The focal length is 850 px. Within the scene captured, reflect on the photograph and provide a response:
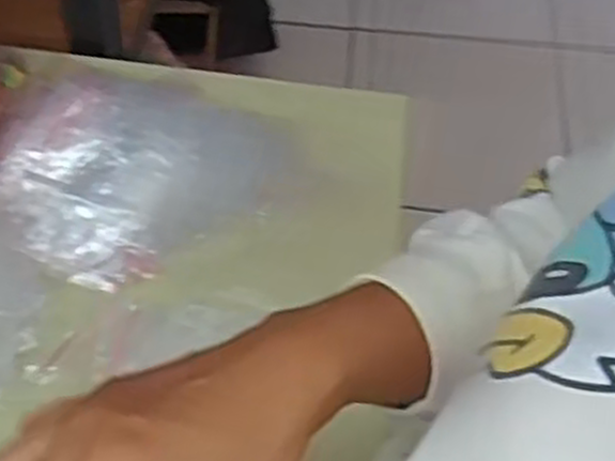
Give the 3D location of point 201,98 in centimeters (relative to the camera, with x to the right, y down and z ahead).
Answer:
(-9.2, -11.4, 73.1)

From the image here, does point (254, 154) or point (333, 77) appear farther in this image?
point (333, 77)

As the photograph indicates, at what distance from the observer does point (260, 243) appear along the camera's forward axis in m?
0.680

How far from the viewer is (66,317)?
0.642m

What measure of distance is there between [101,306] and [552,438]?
45.3 cm

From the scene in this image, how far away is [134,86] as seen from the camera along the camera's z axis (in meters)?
0.718

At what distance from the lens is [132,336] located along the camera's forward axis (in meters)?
0.646

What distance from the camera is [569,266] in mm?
303

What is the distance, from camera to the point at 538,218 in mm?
418

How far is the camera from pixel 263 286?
2.214 ft

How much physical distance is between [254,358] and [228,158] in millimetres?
379

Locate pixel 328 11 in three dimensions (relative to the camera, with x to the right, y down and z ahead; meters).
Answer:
(0.044, -0.442, 1.704)

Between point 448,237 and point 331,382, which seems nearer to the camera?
point 331,382

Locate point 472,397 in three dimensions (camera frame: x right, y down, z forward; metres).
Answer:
(0.049, 0.050, 0.284)

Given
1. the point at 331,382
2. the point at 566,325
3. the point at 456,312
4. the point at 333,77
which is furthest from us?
the point at 333,77

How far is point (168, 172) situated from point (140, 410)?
1.259 feet

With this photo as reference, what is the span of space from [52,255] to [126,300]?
6.8cm

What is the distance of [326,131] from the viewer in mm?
732

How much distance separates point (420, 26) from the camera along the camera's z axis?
174.2cm

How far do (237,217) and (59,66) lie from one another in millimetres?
222

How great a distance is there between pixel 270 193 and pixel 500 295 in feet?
1.085

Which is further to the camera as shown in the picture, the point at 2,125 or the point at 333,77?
the point at 333,77

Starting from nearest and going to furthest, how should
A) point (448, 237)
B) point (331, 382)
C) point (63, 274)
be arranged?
point (331, 382) < point (448, 237) < point (63, 274)
